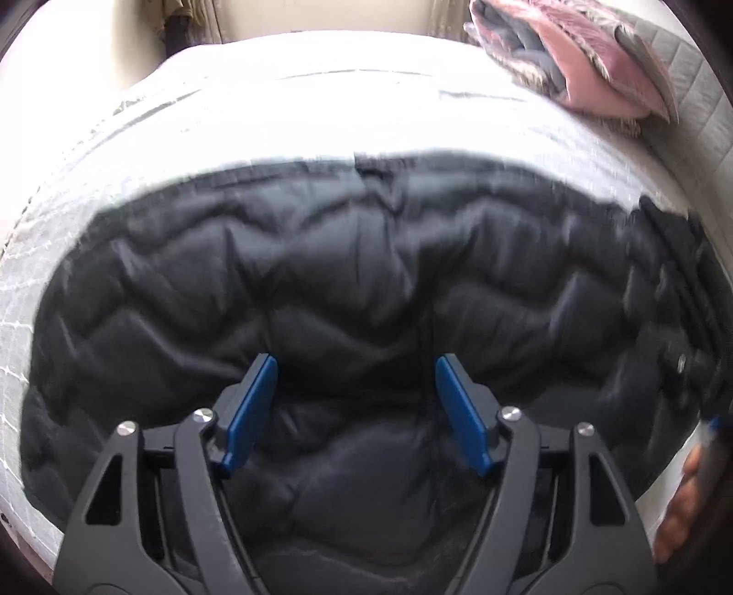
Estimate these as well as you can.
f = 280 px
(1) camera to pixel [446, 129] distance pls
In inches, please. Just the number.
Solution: 13.3
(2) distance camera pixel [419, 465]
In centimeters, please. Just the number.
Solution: 12.5
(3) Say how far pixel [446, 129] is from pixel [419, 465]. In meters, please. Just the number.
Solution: 0.397
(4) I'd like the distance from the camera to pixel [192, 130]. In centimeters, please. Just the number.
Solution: 32.2
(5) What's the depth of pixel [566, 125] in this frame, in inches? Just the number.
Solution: 18.3
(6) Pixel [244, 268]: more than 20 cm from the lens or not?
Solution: nope
